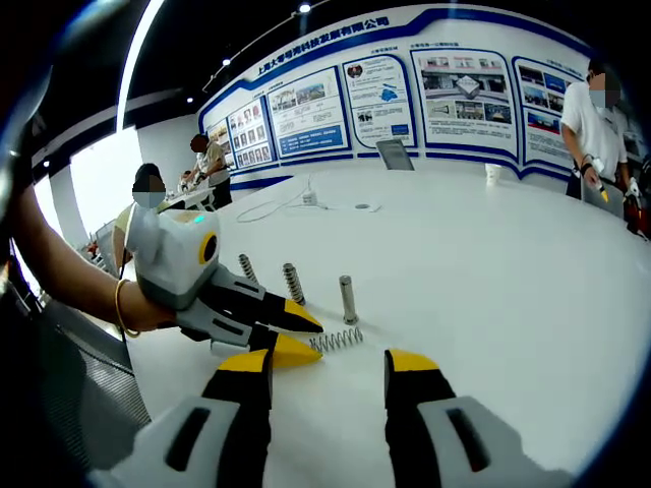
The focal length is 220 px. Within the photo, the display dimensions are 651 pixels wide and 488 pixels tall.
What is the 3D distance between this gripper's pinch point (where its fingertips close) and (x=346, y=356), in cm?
7.4

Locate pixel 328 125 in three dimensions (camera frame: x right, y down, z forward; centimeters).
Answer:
(-1.6, -148.8, 222.5)

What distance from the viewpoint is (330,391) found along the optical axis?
155 mm

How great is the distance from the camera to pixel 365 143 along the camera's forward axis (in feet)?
6.96

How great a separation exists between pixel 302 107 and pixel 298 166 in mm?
846

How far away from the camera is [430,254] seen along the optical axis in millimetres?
312

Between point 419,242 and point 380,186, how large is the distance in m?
0.44

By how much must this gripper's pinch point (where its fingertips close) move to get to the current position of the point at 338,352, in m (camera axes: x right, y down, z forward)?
(0.005, 0.037, 0.067)

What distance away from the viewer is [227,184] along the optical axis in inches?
101.23

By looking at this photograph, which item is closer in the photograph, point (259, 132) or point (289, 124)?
point (289, 124)

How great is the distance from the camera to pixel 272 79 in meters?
2.19

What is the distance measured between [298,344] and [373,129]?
7.606 feet

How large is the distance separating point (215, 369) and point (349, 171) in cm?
113.5

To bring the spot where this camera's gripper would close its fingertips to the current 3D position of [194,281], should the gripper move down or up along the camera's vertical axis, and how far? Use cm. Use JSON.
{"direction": "up", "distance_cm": 3.9}

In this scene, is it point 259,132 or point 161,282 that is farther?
point 259,132

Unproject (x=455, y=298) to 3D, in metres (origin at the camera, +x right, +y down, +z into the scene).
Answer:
(0.152, 0.057, 0.222)

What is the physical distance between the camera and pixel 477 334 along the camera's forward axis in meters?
0.17

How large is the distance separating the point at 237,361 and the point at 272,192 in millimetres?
950

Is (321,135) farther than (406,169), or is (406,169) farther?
(321,135)

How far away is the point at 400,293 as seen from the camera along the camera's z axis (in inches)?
9.92

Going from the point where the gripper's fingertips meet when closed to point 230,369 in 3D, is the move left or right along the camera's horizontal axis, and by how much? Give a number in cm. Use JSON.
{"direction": "left", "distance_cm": 4.6}

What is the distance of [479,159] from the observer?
59.78 inches

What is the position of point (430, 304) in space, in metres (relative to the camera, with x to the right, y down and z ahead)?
(0.118, 0.062, 0.223)

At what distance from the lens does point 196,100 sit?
315.6 cm

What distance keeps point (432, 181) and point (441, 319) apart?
691 mm

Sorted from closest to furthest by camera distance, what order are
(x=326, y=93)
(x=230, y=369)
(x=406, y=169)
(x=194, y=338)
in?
(x=230, y=369)
(x=194, y=338)
(x=406, y=169)
(x=326, y=93)

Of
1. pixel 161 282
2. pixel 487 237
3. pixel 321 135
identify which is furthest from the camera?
pixel 321 135
